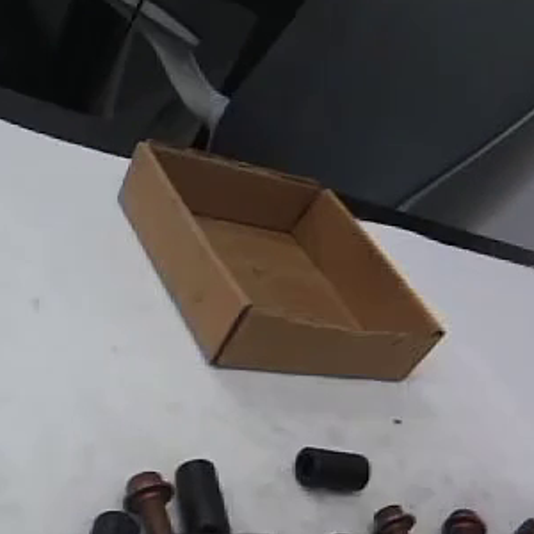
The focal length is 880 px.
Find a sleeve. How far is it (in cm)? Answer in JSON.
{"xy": [203, 499], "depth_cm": 34.3}
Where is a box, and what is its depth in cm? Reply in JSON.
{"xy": [326, 349], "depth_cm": 46.9}
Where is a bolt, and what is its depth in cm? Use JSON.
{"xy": [150, 504], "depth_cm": 33.2}
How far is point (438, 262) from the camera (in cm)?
71.3
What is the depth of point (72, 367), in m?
0.387
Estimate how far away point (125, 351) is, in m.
0.415
